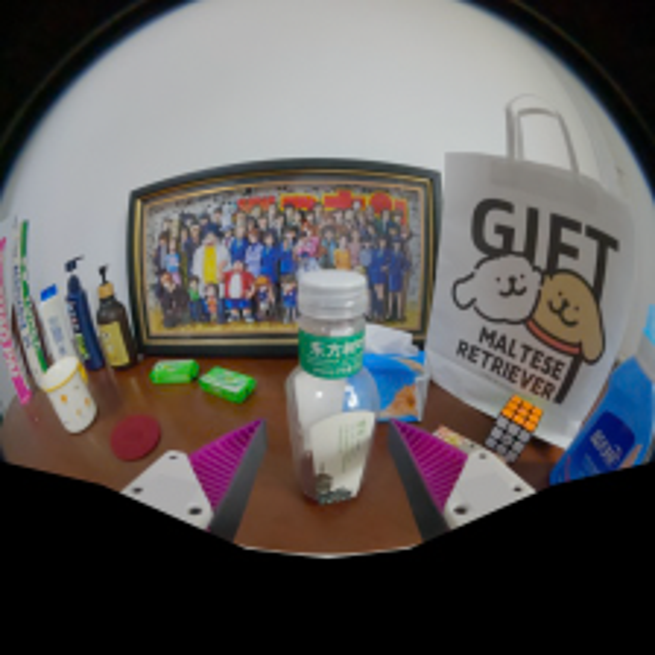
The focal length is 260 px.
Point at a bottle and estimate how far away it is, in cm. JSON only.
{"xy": [331, 402], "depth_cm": 14.7}
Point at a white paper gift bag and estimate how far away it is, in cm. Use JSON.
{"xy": [536, 264], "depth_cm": 20.8}
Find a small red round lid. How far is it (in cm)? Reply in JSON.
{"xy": [133, 437], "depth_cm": 23.4}
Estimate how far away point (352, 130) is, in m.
0.388
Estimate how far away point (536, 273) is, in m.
0.211
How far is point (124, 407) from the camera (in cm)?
28.2
